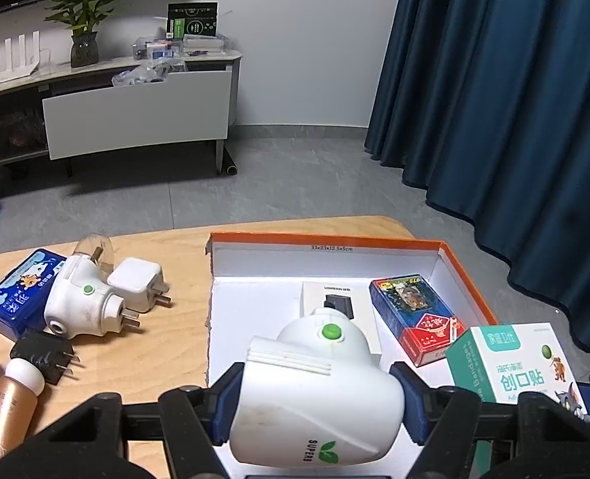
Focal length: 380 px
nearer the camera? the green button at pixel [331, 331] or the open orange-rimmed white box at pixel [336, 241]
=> the green button
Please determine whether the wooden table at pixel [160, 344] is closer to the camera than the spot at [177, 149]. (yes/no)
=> yes
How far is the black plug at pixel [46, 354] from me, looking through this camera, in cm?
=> 22.3 cm
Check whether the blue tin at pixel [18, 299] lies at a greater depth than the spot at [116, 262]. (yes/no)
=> no
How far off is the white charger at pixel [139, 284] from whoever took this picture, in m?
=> 0.289 m
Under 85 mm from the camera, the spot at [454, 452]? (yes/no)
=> yes
